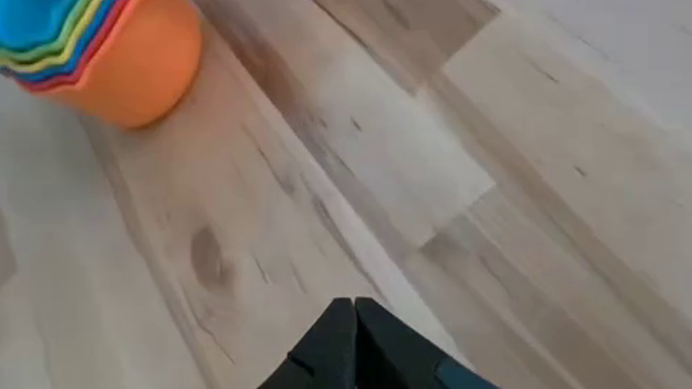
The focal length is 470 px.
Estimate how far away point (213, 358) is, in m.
0.193
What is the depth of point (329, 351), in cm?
7.6
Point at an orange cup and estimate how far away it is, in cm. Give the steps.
Pixel: (130, 86)
Edge pixels: (108, 39), (179, 98)
Apparent span = sqrt((179 - 108)^2 + (98 - 39)^2) = 92 px
True span: about 4.4 cm
Distance from the camera = focal length * true span / apparent span = 470 * 4.4 / 92 = 22.5 cm
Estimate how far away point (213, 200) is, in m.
0.212
